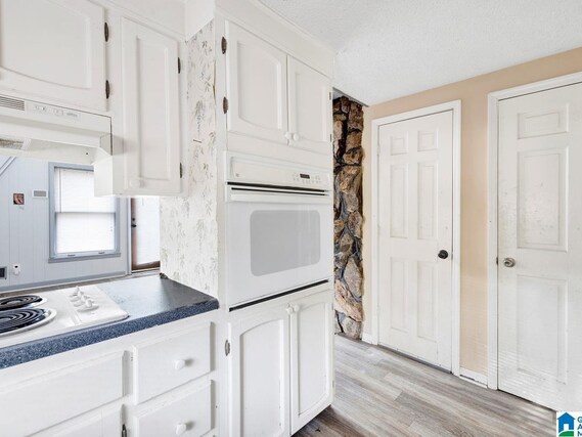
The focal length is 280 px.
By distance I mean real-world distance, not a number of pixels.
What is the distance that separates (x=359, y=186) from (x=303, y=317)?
1.63m

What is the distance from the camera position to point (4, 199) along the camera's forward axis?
3.28m

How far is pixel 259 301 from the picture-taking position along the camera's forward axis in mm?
1398

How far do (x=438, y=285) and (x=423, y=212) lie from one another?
2.01 feet

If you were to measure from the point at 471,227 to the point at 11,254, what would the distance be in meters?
4.72

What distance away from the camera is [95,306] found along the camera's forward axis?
1143 mm

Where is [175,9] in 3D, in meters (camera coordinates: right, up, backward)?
(-0.55, 0.99, -1.36)

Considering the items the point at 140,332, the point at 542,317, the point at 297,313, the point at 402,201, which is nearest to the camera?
the point at 140,332

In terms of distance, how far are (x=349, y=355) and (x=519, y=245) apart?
5.31 ft

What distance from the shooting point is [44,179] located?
11.5 feet

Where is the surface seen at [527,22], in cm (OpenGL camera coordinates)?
(128, 106, -153)

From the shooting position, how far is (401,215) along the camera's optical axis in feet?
8.31

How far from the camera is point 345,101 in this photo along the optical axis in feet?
9.41

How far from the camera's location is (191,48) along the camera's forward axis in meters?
1.38

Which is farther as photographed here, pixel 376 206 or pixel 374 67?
pixel 376 206

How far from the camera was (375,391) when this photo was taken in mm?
2078

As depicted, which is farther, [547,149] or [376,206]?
[376,206]

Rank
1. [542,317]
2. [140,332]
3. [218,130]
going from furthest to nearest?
[542,317]
[218,130]
[140,332]

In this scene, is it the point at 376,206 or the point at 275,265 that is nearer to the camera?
the point at 275,265

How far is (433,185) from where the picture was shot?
234cm

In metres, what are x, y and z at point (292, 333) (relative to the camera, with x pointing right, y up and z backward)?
(0.01, -0.62, -1.54)

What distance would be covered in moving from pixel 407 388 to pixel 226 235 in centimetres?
185

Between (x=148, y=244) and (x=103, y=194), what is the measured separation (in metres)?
3.28
